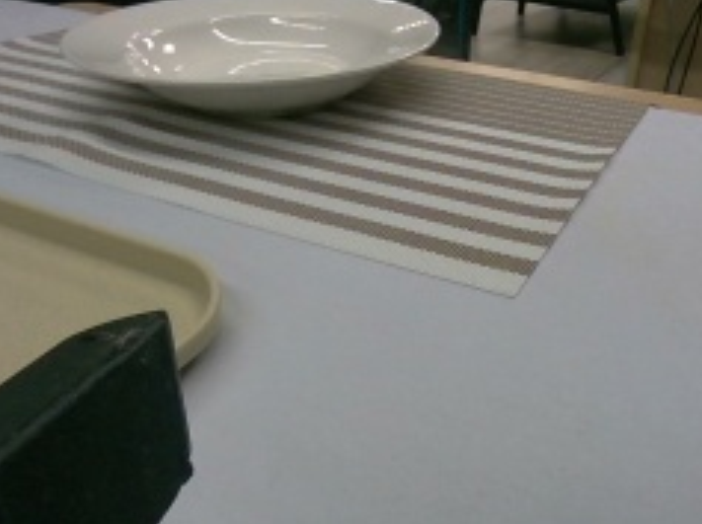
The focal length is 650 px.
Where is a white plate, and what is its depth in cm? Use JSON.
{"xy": [273, 51], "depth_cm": 43.1}
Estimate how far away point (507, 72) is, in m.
0.440
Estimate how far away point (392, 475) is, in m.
0.167
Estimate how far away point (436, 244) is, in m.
0.256
